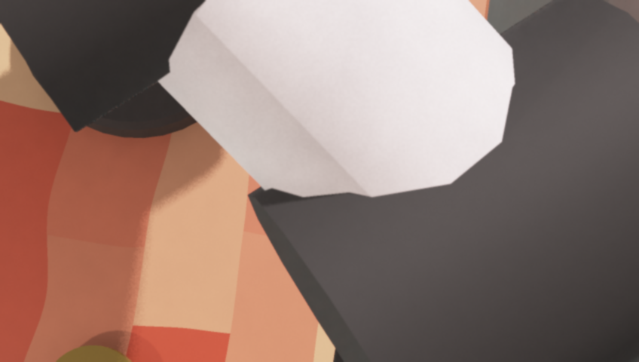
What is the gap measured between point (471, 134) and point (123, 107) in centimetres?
43.8

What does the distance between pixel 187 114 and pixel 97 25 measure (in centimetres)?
43.5

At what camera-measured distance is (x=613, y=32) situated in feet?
1.190

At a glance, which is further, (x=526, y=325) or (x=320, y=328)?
(x=320, y=328)

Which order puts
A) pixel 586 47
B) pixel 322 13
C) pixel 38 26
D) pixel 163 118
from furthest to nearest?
1. pixel 163 118
2. pixel 586 47
3. pixel 322 13
4. pixel 38 26

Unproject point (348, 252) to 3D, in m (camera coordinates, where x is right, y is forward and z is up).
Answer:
(0.008, 0.344, -0.019)

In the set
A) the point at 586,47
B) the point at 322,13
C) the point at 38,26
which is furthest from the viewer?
the point at 586,47

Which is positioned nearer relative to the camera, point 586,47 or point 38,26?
point 38,26

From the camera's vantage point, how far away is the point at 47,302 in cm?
77.2

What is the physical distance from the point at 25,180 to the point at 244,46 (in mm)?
472

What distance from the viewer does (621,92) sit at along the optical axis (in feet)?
1.155

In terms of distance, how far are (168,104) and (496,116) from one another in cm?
42.9

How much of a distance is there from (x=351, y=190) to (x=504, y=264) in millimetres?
47

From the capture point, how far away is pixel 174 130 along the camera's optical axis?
2.570 feet

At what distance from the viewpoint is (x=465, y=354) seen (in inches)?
13.44

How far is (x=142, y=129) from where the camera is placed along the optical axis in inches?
29.88

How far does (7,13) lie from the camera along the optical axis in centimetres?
31.3

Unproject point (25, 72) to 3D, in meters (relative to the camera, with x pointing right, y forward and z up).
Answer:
(-0.184, 0.793, 0.068)

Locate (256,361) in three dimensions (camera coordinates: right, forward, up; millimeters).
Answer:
(-38, 772, -110)

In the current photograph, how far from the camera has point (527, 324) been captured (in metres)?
0.344

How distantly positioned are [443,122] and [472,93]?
1.2 centimetres

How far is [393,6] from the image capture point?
0.345m

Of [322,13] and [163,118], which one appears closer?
[322,13]
